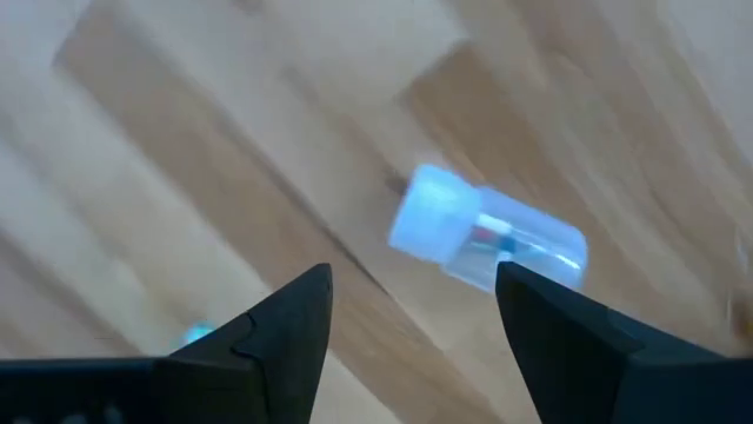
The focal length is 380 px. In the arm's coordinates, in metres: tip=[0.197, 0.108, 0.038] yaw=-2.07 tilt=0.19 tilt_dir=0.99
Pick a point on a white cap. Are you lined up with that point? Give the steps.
White cap: pixel (432, 192)
Where the gripper would land: (433, 216)
Error right in the image ≈ 0.000 m
Error up in the image ≈ 0.015 m
Image right, in the arm's axes = (cos(yaw), sin(yaw)) = (cos(-2.07), sin(-2.07)) = (-0.479, -0.878)
Image up, in the arm's axes = (-sin(yaw), cos(yaw)) = (0.878, -0.479)
Move = error right × image right + error up × image up = 0.000 × (-0.479, -0.878) + 0.015 × (0.878, -0.479) = (0.013, -0.007) m
Target = tip + move = (0.197, 0.108) + (0.013, -0.007) = (0.210, 0.101) m
Length of the move = √(0.013² + (-0.007)²) = 0.015 m
Lined up (within 0.02 m)? 0.015 < 0.02, so yes
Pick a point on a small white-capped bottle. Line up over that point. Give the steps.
Small white-capped bottle: pixel (477, 236)
Where the gripper would land: (433, 216)
Error right in the image ≈ 0.017 m
Error up in the image ≈ -0.001 m
Image right, in the arm's axes = (cos(yaw), sin(yaw)) = (cos(-2.07), sin(-2.07)) = (-0.479, -0.878)
Image up, in the arm's axes = (-sin(yaw), cos(yaw)) = (0.878, -0.479)
Move = error right × image right + error up × image up = 0.017 × (-0.479, -0.878) + (-0.001) × (0.878, -0.479) = (-0.009, -0.014) m
Target = tip + move = (0.197, 0.108) + (-0.009, -0.014) = (0.188, 0.094) m
Length of the move = √((-0.009)² + (-0.014)²) = 0.017 m
Lined up before moving (within 0.02 m)? 0.017 < 0.02, so yes
